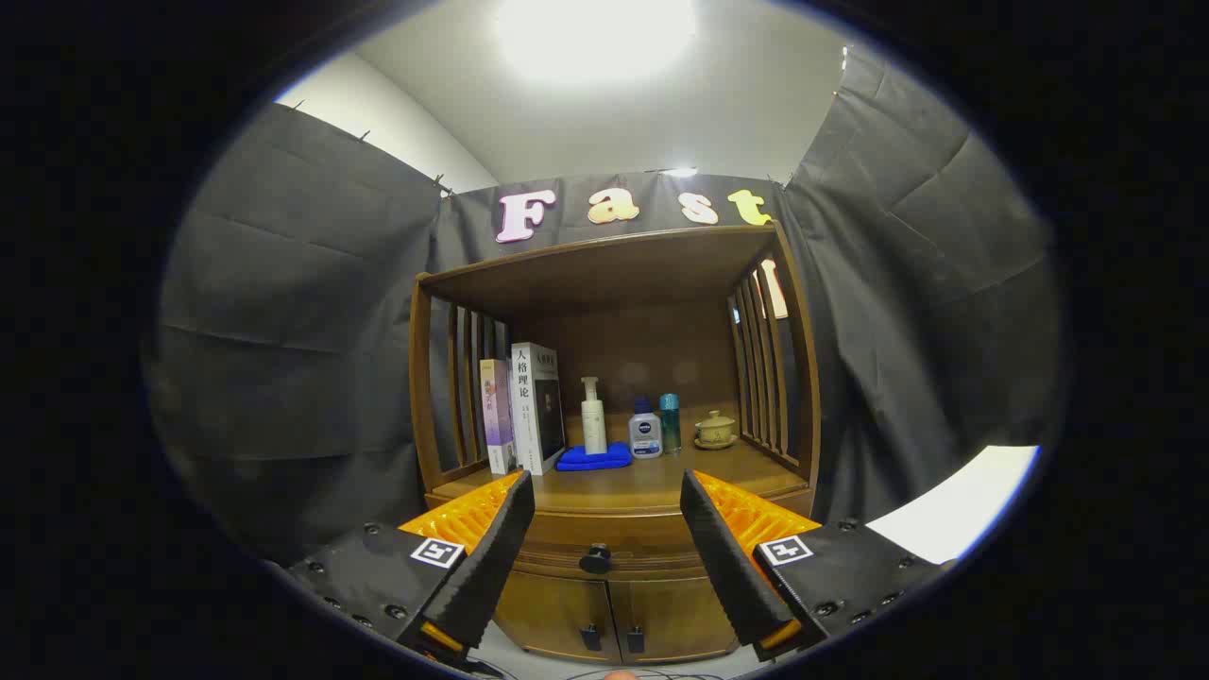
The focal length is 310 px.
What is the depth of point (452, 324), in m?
0.50
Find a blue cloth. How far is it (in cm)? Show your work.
Location: (615, 459)
Edge pixels: (559, 460), (630, 453)
Size in the image = sqrt((630 - 559)^2 + (460 - 453)^2) = 71 px
True size: about 12.6 cm
Depth = focal length * true size / size in the image = 310 * 12.6 / 71 = 55.0 cm
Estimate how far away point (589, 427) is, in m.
0.57
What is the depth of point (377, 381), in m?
0.76
